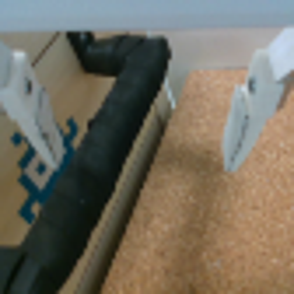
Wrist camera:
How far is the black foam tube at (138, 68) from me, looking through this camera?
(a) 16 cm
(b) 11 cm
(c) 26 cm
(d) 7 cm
(c) 26 cm
